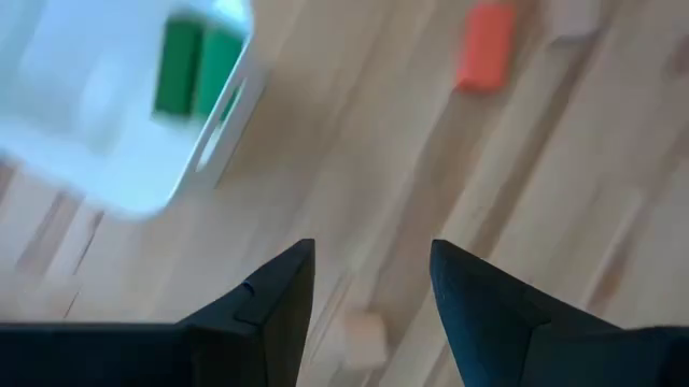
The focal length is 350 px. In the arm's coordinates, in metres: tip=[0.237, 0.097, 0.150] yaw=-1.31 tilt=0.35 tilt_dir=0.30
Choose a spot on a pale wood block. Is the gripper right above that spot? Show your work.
Pale wood block: pixel (366, 339)
Spot straight below the gripper: (364, 220)
Error right in the image ~ 0.002 m
Error up in the image ~ -0.095 m
Image right, in the arm's axes = (cos(yaw), sin(yaw)) = (cos(-1.31), sin(-1.31)) = (0.258, -0.966)
Image up, in the arm's axes = (-sin(yaw), cos(yaw)) = (0.966, 0.258)
Move = error right * image right + error up * image up = 0.002 * (0.258, -0.966) + (-0.095) * (0.966, 0.258) = (-0.091, -0.026) m
New position = tip + move = (0.237, 0.097) + (-0.091, -0.026) = (0.146, 0.071) m
Length of the move = sqrt((-0.091)**2 + (-0.026)**2) = 0.095 m
Lined up (within 0.02 m)? 0.095 >= 0.02, so no
